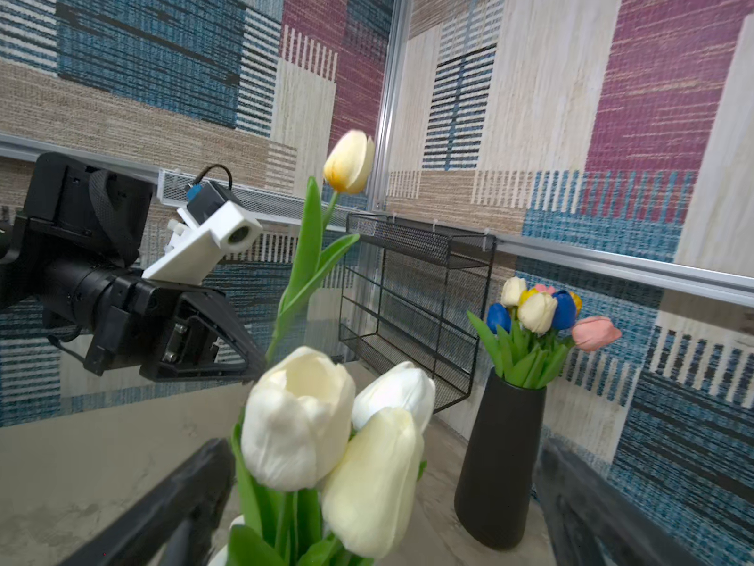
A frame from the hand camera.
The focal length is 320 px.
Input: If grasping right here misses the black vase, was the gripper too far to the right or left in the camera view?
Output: left
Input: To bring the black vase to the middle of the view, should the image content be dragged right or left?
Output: left
